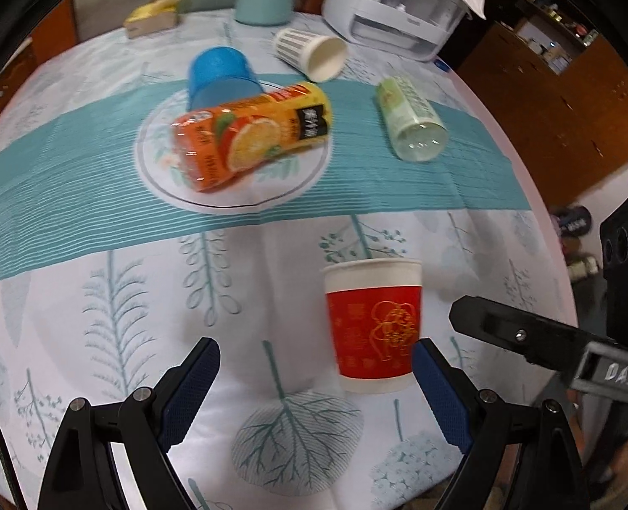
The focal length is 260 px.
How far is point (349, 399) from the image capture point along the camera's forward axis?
165 mm

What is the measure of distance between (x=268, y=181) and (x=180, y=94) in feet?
0.552

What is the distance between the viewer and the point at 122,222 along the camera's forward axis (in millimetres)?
165

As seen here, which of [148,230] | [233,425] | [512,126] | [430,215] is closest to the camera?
[233,425]

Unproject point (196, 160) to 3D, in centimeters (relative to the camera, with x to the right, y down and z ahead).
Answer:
(-7.6, -6.2, 14.8)

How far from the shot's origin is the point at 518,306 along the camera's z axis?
0.252 metres

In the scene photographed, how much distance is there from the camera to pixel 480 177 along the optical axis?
0.319 m

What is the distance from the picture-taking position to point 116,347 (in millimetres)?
133

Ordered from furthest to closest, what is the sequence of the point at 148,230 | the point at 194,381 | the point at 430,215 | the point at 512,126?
the point at 512,126, the point at 430,215, the point at 148,230, the point at 194,381

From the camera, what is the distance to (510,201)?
1.078ft

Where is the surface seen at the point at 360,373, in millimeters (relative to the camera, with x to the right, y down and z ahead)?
(26, 66, 133)

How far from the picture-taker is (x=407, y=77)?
37.7 cm

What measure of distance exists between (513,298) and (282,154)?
316 millimetres

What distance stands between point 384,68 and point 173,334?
499 millimetres

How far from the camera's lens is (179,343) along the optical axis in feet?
0.489

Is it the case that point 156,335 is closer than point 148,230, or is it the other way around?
point 156,335

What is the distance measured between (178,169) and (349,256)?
0.539 ft

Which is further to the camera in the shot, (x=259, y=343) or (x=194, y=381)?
(x=259, y=343)

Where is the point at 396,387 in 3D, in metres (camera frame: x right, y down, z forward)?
(0.048, 0.075, 0.129)

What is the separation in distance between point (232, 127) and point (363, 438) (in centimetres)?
24.2

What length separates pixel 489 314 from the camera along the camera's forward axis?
9.6 centimetres

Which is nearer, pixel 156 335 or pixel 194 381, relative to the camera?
pixel 194 381

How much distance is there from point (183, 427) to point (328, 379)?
0.389 ft
